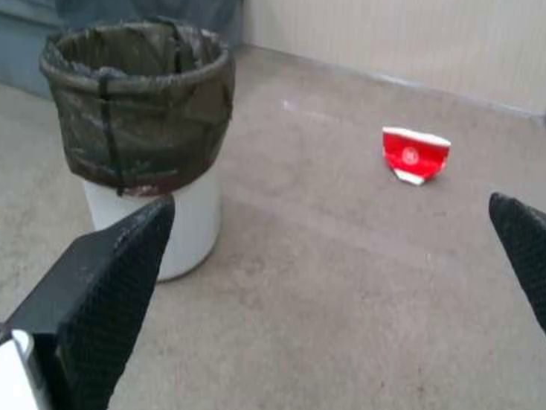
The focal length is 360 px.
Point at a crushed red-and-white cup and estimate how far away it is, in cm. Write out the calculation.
Location: (416, 154)
Edge pixels: (383, 151), (445, 164)
Span in the image = sqrt((445 - 383)^2 + (164 - 151)^2) = 63 px
True span: about 13.7 cm
Distance = focal length * true span / span in the image = 360 * 13.7 / 63 = 78.3 cm
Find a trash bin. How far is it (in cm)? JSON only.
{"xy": [143, 136], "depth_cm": 40.4}
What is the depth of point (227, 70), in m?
0.465
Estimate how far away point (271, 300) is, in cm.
52.2
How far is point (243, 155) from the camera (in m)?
0.841
